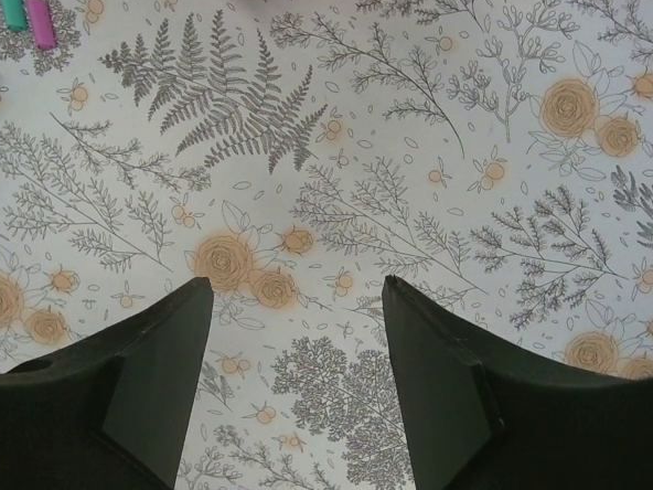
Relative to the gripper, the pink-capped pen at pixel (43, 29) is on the left.
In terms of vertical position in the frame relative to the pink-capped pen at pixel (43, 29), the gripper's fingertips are further down.
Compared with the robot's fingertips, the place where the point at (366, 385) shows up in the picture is lower.
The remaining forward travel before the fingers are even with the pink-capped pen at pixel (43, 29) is 204 mm.
